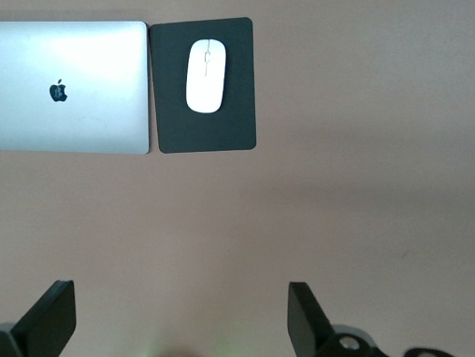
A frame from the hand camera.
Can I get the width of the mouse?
My estimate is 59 mm.
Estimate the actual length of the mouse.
Best guess, 113 mm.
